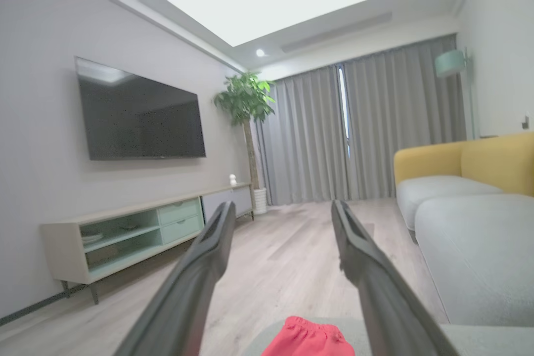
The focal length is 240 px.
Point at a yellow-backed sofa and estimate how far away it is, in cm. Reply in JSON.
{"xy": [509, 162], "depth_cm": 144.2}
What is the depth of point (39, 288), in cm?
139.3
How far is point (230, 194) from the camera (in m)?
2.616
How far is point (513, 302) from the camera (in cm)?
47.6
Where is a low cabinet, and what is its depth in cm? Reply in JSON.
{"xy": [129, 233], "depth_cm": 167.3}
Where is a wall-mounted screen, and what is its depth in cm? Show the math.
Position in the image: (139, 116)
Edge pixels: (140, 77), (142, 159)
Apparent size = sqrt((142 - 140)^2 + (159 - 77)^2) = 82 px
True size ≈ 71.6 cm
Distance = focal length * true size / apparent size = 240 * 71.6 / 82 = 209.6 cm
